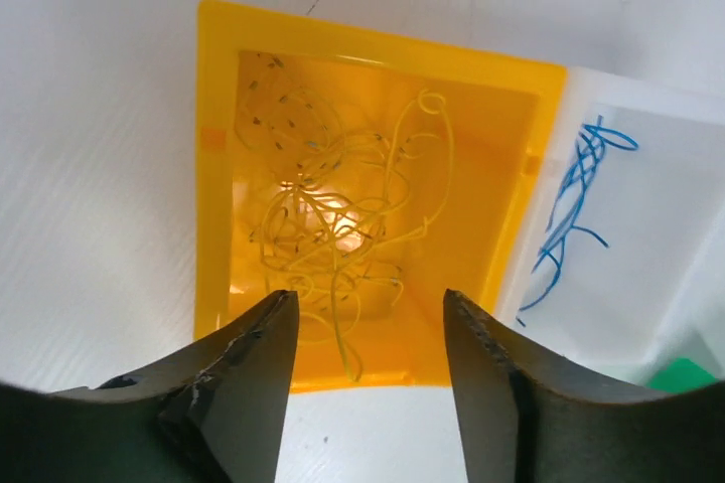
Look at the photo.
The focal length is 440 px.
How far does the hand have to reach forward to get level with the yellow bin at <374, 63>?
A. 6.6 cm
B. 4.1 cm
B
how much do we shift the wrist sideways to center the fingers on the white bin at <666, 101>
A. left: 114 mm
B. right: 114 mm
B
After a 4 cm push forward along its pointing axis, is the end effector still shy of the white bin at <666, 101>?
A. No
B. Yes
B
